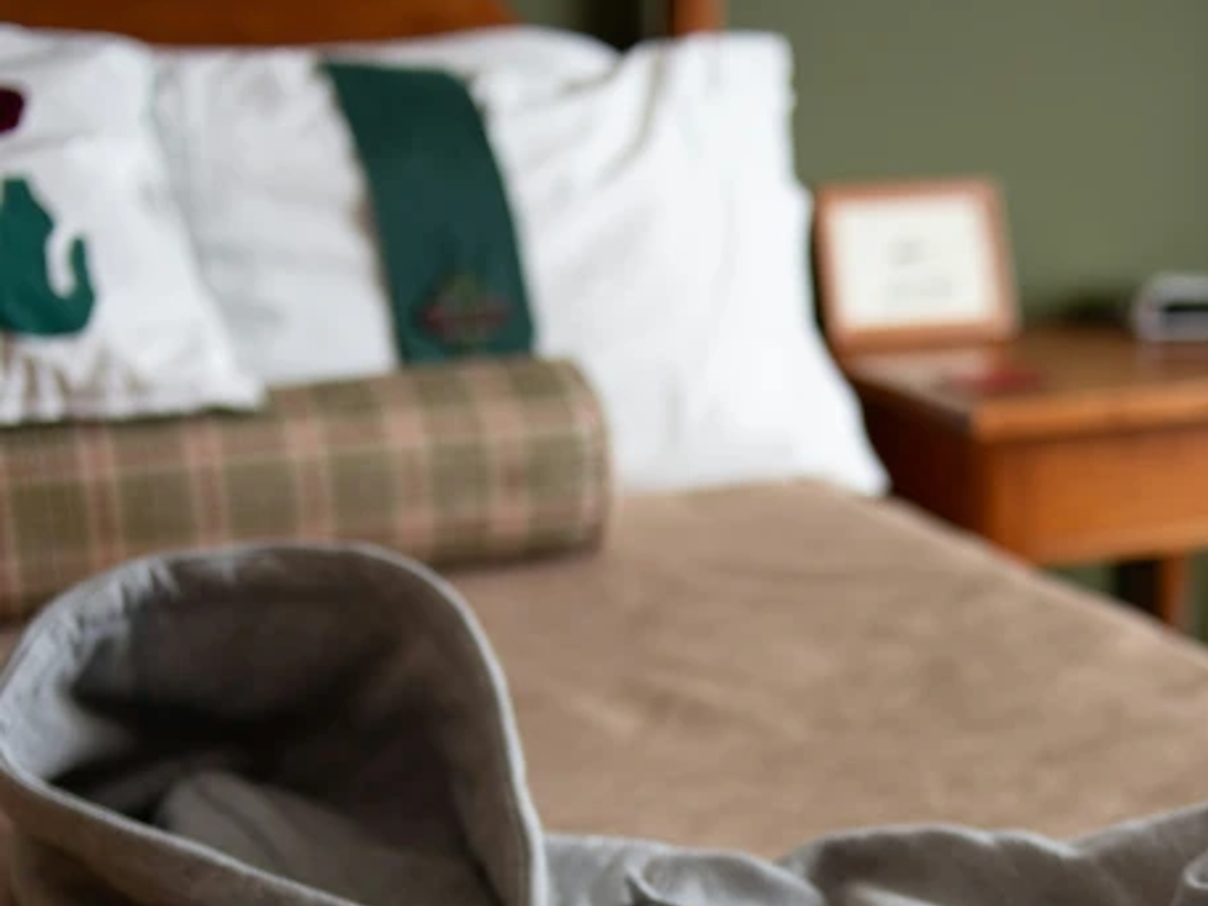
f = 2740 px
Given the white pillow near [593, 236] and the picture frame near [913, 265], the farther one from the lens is the picture frame.
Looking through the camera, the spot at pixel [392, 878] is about 5.3 feet away.
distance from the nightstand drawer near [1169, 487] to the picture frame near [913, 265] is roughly 1.3 feet
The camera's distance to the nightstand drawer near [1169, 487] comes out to 8.2 feet.
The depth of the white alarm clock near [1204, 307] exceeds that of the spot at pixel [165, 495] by 2.5 feet.
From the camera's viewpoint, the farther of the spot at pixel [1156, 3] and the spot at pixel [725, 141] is the spot at pixel [1156, 3].
